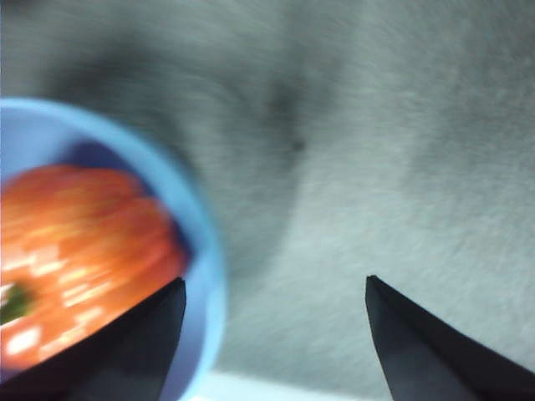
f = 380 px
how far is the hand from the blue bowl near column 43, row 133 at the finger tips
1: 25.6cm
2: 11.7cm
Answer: 2
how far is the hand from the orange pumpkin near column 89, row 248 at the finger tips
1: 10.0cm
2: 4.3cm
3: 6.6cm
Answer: 3
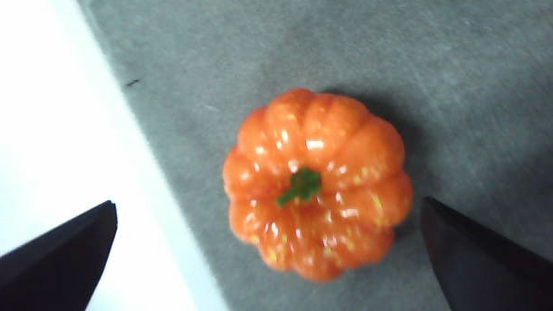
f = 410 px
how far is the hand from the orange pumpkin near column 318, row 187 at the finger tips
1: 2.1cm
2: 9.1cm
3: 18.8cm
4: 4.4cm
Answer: 4
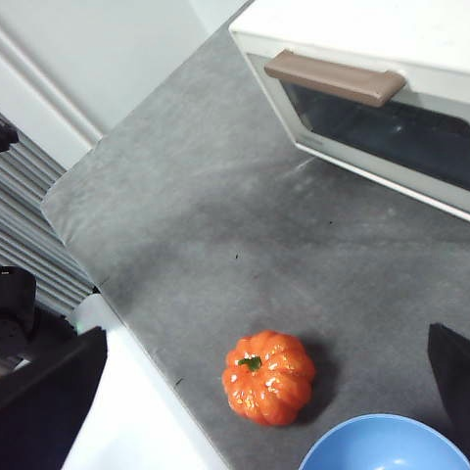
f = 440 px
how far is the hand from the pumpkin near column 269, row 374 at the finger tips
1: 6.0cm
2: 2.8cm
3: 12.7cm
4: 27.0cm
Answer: 4
